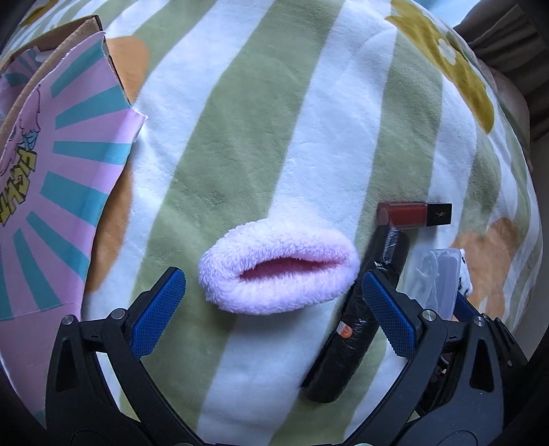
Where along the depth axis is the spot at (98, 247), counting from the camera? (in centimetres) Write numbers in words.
eleven centimetres
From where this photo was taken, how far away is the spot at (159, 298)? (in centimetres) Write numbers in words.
eight centimetres
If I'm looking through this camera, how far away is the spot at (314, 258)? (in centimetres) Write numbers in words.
nine centimetres
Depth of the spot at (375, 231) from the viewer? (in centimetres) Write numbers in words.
fifteen centimetres
